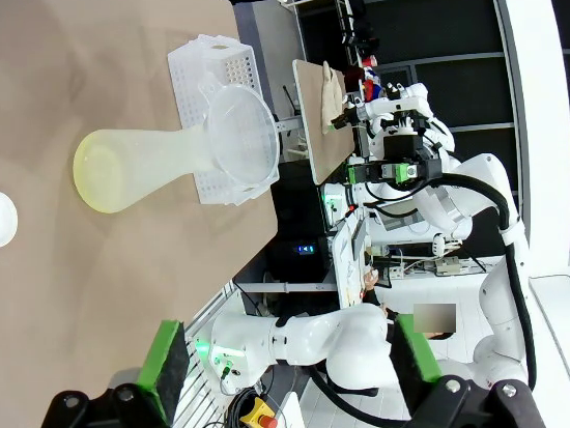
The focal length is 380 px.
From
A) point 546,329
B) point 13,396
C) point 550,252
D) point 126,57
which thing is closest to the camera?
point 13,396

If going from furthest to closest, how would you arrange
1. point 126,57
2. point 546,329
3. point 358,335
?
point 546,329
point 358,335
point 126,57

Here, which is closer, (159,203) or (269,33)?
(159,203)

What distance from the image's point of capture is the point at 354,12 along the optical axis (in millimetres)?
3794

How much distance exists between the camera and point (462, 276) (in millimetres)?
4415

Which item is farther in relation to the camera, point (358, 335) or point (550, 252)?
point (550, 252)

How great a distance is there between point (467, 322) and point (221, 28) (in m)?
3.802

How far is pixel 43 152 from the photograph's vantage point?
0.347 m

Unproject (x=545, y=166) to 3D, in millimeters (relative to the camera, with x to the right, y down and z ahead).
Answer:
(3193, -608, 3803)

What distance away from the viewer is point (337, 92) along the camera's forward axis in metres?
2.286

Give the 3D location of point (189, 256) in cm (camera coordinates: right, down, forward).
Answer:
(-15.5, 6.8, 59.0)

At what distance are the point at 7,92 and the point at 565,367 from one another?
153.10 inches

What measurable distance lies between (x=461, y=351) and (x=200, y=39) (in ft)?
11.638

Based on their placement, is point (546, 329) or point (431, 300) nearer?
point (546, 329)

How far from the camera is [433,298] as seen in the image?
4100mm

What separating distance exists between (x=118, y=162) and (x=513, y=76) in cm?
474.2

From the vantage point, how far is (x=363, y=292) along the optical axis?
241.2 centimetres

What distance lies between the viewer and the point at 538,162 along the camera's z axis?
3823mm

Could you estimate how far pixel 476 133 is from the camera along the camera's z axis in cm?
423.6

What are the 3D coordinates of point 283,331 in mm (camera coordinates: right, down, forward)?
(-4, 254, 788)

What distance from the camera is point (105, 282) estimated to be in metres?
0.419

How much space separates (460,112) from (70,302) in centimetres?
477.7

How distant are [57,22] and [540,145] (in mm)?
4833
